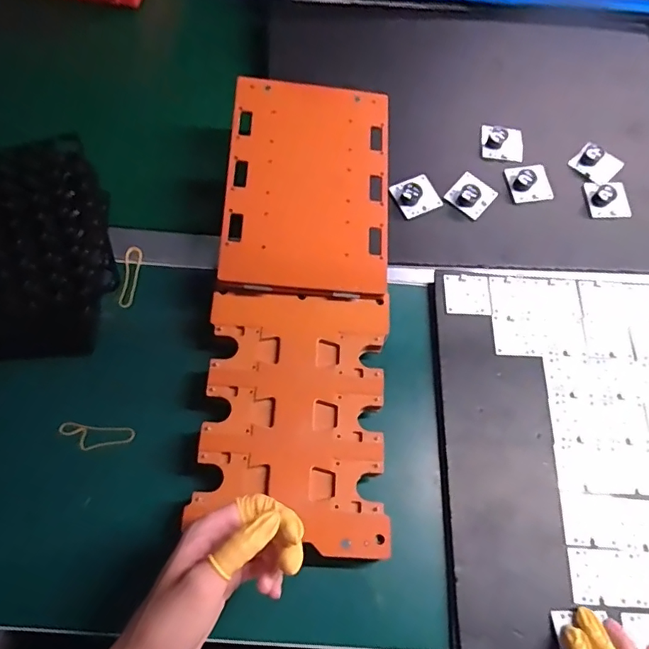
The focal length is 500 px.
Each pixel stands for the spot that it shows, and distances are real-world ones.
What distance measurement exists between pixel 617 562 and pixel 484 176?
41.3 centimetres

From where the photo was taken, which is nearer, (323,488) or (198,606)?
(198,606)

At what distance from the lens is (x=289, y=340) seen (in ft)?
1.544

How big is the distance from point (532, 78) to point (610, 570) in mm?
545

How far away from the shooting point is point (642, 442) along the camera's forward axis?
1.538ft

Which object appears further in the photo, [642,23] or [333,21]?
[642,23]

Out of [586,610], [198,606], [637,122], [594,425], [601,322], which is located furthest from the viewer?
[637,122]

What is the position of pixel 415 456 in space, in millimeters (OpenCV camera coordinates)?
(84, 122, 452)

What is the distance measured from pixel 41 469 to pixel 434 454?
1.226ft

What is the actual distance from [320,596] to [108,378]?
28.1 centimetres

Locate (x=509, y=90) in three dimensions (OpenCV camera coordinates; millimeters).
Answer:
(218, -273, 625)

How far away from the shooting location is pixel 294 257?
18.97 inches

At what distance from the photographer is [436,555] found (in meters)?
0.417

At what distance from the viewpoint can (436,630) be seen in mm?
393

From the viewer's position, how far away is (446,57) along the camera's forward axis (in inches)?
25.07

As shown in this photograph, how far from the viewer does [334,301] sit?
1.592 ft

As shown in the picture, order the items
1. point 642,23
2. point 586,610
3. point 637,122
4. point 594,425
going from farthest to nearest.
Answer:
point 642,23 > point 637,122 > point 594,425 > point 586,610

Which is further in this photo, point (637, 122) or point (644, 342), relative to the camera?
point (637, 122)

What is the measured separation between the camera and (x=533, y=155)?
608 mm

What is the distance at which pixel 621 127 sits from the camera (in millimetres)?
608

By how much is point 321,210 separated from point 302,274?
7.1cm

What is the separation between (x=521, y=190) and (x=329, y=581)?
1.513 feet

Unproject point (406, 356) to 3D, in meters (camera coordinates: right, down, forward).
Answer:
(0.080, 0.033, 0.492)
